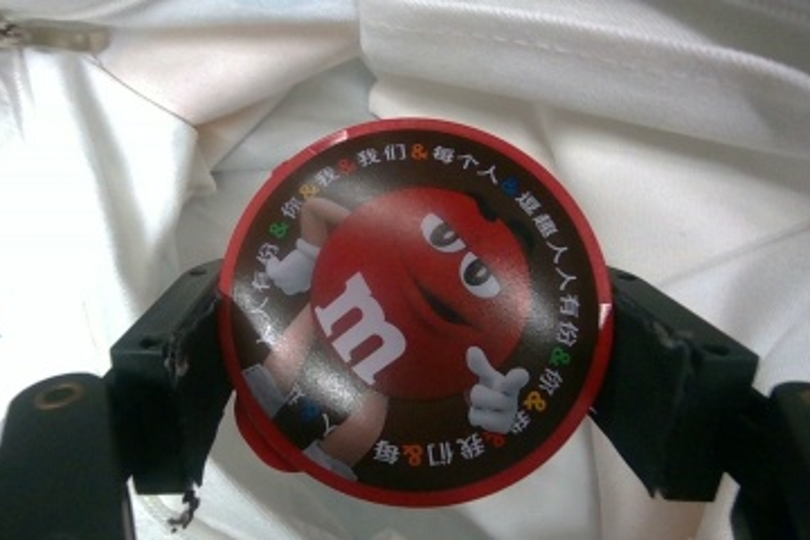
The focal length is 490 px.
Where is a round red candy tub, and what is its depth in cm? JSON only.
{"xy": [417, 309], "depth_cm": 8.4}
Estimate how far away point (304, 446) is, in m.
0.082
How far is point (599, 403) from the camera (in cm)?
8.8
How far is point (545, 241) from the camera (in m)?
0.084
